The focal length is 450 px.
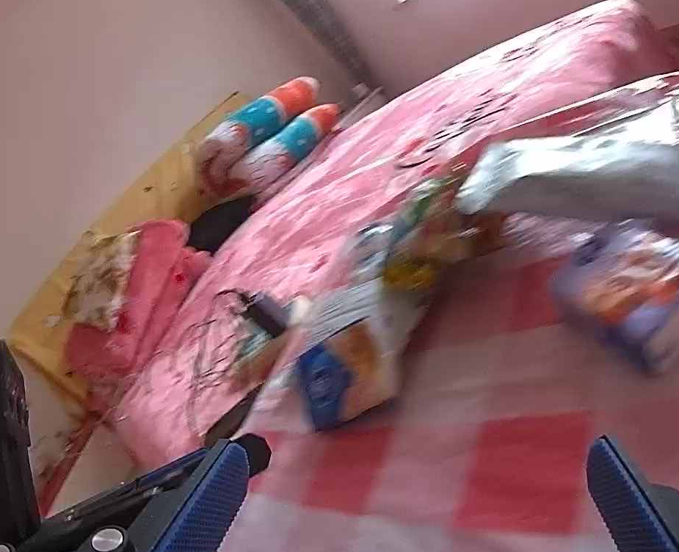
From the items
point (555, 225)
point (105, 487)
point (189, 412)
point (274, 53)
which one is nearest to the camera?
point (555, 225)

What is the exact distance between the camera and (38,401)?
68.89 inches

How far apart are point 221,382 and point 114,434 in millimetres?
1120

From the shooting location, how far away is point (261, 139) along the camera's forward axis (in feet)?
6.89

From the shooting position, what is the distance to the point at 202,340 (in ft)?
3.76

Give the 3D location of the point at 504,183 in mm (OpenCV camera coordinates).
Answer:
(86, -50, 225)

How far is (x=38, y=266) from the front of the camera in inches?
73.44

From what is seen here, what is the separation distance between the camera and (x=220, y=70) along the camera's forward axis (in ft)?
8.54

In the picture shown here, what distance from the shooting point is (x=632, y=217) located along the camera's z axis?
0.630 feet

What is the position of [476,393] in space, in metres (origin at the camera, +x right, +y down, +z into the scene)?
(0.068, 0.059, 0.214)

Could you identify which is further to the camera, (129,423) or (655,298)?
(129,423)

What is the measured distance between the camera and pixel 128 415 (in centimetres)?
121.8

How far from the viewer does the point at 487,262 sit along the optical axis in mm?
294

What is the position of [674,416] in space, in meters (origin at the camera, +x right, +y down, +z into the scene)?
(0.121, 0.050, 0.126)

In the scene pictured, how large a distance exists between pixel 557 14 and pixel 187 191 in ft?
7.26

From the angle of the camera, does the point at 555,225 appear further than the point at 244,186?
No

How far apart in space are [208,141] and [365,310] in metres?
1.95

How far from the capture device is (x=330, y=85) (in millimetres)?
2960

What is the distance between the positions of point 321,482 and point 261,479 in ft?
0.23

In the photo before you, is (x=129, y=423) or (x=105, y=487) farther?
(x=105, y=487)

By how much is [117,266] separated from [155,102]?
1.24 m

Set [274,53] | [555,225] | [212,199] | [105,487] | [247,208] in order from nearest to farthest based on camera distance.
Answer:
1. [555,225]
2. [105,487]
3. [247,208]
4. [212,199]
5. [274,53]

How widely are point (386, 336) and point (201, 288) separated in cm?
154.1
